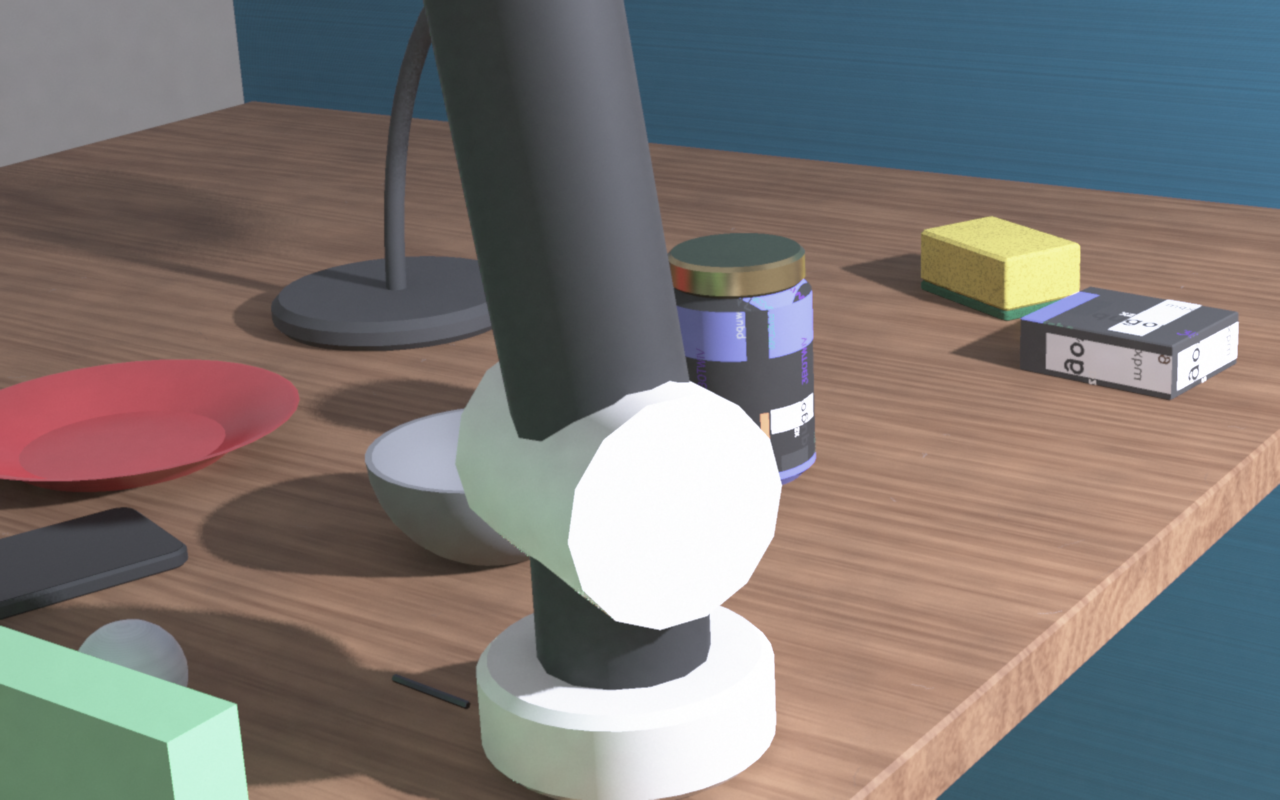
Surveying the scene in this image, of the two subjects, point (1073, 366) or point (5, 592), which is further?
point (1073, 366)

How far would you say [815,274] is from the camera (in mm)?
1347

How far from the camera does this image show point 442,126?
184.3 centimetres

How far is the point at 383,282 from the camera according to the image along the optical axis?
131.3 centimetres

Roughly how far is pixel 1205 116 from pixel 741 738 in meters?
0.855

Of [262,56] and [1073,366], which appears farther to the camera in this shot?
[262,56]

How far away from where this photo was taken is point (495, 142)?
0.671 m

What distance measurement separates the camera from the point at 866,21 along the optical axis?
1587 mm

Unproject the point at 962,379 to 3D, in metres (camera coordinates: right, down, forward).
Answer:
(0.173, -0.011, 1.141)

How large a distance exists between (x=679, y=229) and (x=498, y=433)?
749 millimetres

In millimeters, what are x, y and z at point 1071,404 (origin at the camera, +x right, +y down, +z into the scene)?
(222, 2, 1095)

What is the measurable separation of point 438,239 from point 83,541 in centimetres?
55.4

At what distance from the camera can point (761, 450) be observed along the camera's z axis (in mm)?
720

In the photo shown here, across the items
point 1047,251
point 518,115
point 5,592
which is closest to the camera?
point 518,115

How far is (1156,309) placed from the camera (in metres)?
1.142

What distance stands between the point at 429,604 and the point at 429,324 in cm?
36.2

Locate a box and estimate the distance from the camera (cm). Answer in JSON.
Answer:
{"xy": [1129, 342], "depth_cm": 109.9}

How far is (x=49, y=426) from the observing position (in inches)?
44.30
